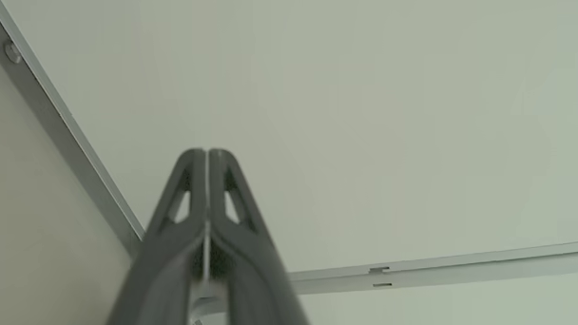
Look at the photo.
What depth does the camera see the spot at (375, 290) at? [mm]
approx. 952 mm
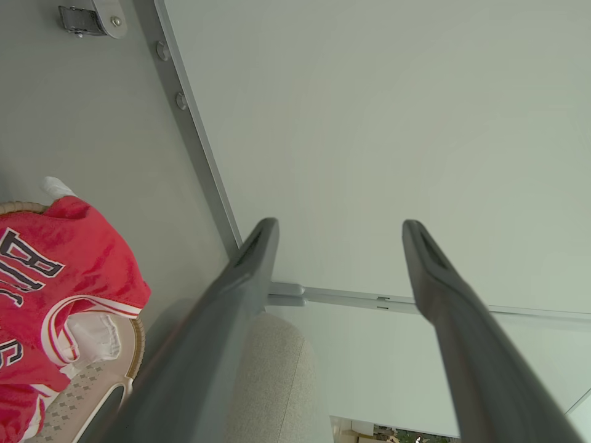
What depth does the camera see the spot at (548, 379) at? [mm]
approx. 897 mm
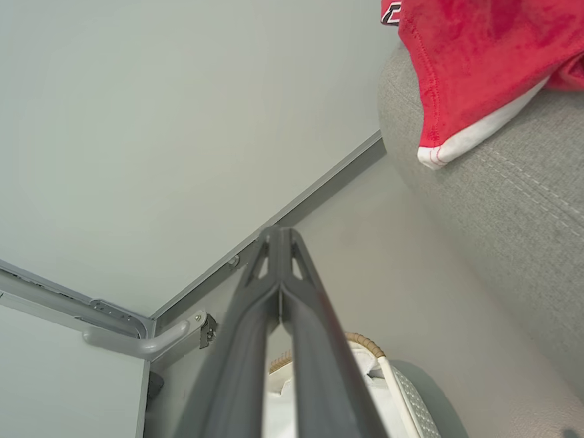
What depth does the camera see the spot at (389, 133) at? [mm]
approx. 355 mm
